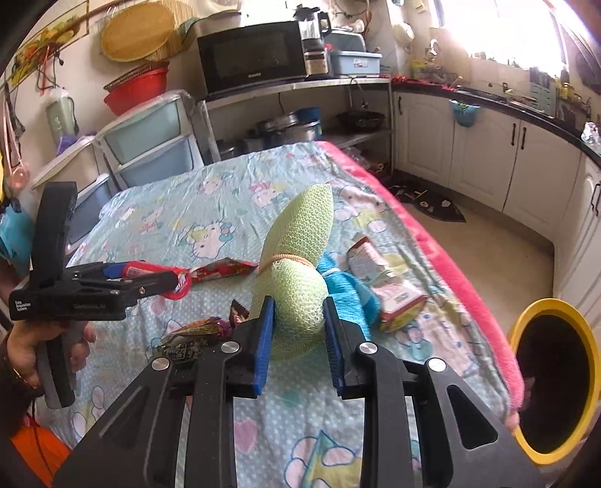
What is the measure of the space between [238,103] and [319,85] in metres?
0.475

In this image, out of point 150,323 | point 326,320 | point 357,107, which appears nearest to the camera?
point 326,320

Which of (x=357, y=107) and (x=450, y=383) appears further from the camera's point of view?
(x=357, y=107)

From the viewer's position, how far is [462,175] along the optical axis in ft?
3.607

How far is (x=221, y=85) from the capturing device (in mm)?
656

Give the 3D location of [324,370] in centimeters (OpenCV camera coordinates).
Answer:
(2.4, 11.0, 18.2)

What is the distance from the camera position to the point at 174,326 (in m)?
0.237

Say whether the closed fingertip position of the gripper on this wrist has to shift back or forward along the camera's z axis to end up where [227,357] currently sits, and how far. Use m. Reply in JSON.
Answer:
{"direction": "back", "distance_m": 0.058}

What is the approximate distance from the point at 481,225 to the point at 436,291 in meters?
1.280

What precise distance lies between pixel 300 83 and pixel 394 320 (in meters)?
0.995

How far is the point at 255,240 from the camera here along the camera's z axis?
34.0cm

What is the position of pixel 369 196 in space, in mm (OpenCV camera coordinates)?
(120, -86, 370)

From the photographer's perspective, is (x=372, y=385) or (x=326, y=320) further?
(x=326, y=320)

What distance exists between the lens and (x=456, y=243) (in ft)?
3.309

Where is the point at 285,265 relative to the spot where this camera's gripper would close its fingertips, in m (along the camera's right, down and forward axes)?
(-0.009, -0.025, 0.005)

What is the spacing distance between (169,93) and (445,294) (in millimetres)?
939

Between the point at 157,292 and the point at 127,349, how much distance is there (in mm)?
142

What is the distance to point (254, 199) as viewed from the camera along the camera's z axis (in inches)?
17.35

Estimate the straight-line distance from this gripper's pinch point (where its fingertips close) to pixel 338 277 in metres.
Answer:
0.101

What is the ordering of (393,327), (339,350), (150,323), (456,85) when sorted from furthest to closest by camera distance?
(456,85)
(150,323)
(393,327)
(339,350)

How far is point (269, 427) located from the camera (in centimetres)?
14.6

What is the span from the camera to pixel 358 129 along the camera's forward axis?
1.258m

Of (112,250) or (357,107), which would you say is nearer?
(112,250)

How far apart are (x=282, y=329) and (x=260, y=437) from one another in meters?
0.119

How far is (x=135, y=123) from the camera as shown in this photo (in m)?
0.572

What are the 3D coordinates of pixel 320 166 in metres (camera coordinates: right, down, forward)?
(0.052, -0.190, 0.517)

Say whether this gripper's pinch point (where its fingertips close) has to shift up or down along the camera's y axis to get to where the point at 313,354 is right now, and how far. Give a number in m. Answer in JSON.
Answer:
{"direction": "down", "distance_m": 0.063}
